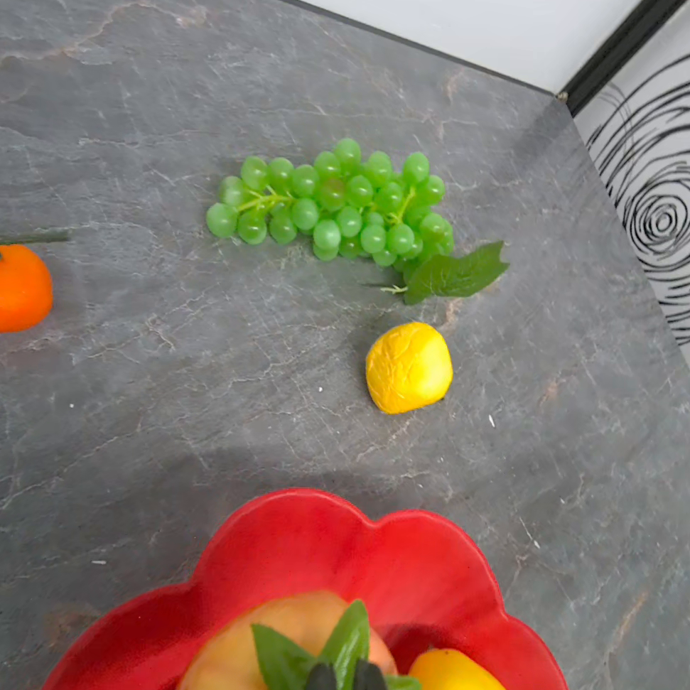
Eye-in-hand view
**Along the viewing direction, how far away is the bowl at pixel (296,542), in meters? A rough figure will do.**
About 0.22 m

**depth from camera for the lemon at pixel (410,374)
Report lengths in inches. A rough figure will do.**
About 11 in

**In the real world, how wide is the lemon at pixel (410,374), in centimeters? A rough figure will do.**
About 5 cm

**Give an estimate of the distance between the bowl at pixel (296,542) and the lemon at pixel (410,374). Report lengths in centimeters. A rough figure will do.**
About 12 cm

